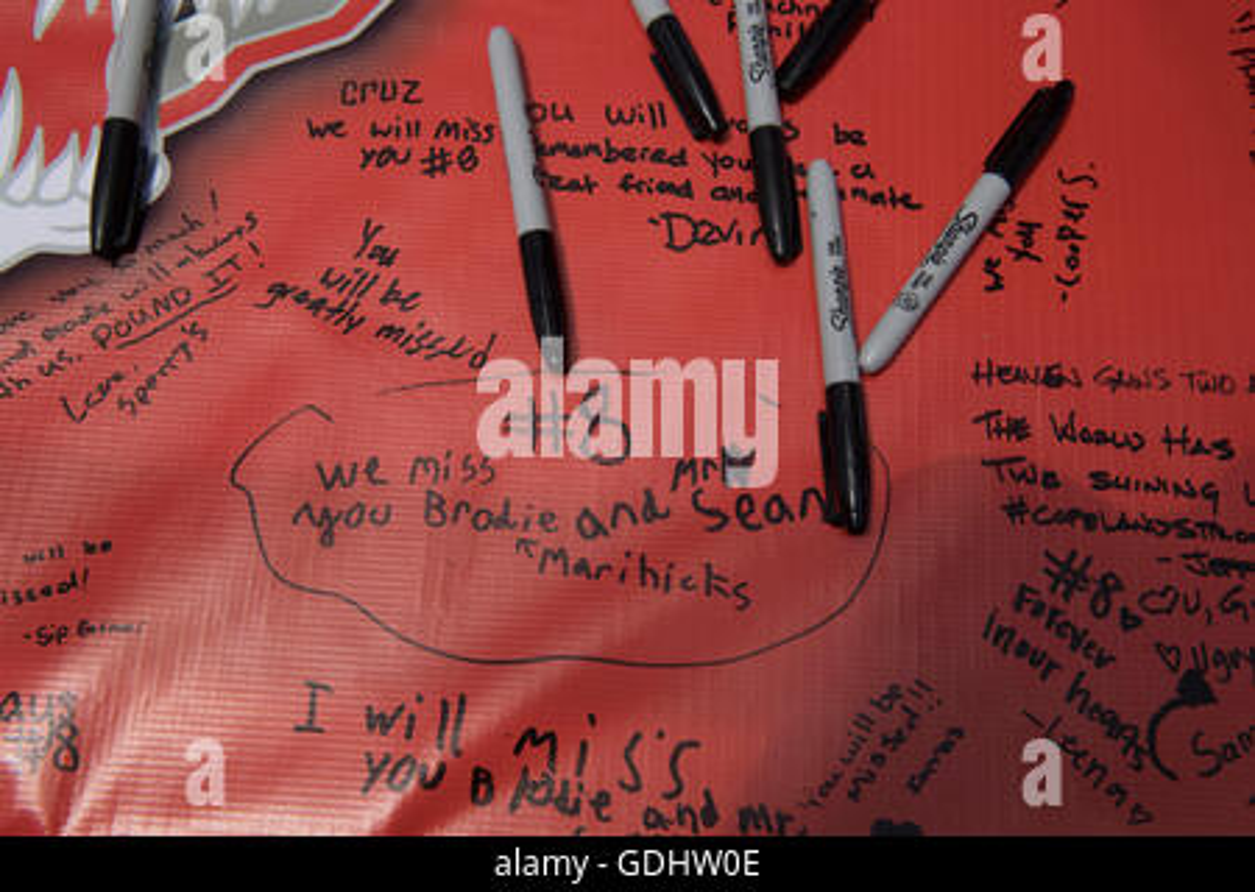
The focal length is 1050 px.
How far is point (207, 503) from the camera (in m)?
0.390
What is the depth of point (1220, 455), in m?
0.409
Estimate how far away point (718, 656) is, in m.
0.381
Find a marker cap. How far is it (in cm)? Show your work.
Pixel: (846, 458)
Edge pixels: (843, 386), (852, 533)
Apparent size = √((852 - 843)² + (533 - 386)²) = 147 px
True size ≈ 5.5 cm
Distance = focal length · true size / apparent size = 1050 · 5.5 / 147 = 39.3 cm
